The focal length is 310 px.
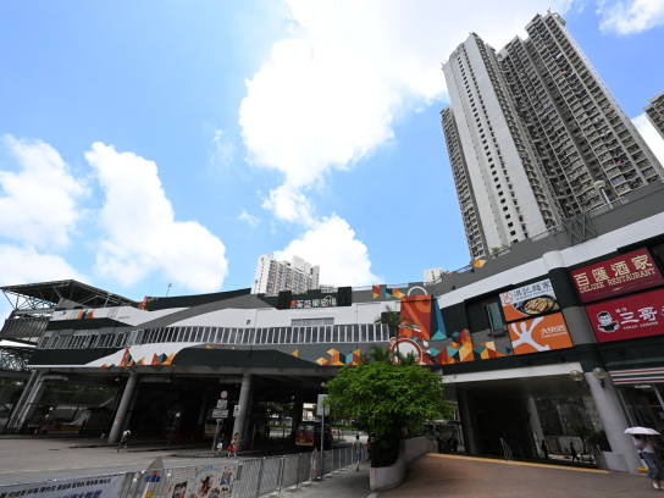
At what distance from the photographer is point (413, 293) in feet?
99.5

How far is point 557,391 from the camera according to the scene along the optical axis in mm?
23064

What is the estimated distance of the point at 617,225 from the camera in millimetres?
17415

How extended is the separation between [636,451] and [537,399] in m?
12.3

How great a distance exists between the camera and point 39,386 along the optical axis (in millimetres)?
37699

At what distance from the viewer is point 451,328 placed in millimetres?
24710

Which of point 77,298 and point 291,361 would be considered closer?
point 291,361

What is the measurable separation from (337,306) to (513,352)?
17.2 m

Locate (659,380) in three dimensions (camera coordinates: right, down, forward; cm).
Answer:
(1514, 606, 1431)

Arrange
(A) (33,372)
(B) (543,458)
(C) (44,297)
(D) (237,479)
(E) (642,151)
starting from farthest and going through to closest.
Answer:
(E) (642,151) → (C) (44,297) → (A) (33,372) → (B) (543,458) → (D) (237,479)

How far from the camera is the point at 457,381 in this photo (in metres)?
22.6

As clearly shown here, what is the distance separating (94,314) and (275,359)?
28585 millimetres

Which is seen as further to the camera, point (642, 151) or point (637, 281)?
point (642, 151)

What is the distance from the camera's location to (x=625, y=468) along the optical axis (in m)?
14.5

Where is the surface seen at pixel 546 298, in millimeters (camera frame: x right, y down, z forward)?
(13296, 3063, 19268)

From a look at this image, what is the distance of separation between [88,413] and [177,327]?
24.8 metres

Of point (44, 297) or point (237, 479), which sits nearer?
point (237, 479)

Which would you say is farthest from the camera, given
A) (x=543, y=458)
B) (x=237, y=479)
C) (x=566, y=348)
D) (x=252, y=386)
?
(x=252, y=386)

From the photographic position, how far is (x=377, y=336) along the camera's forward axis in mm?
30428

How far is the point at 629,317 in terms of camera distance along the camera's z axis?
16.0 metres

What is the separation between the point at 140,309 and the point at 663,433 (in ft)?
157

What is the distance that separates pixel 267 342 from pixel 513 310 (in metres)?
23.0

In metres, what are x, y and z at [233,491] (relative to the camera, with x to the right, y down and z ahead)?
(-3.07, 7.61, 9.86)
